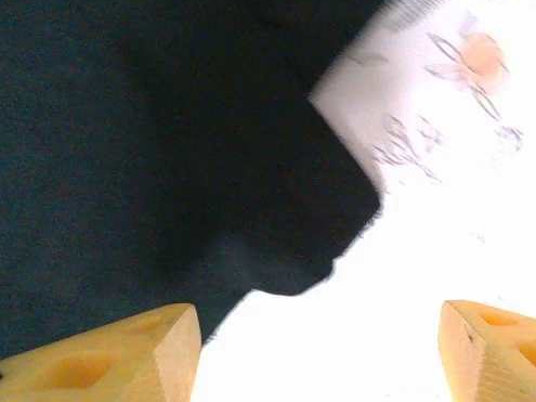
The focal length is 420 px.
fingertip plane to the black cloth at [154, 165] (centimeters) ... 4.0
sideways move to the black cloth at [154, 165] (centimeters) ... 4.7 to the left
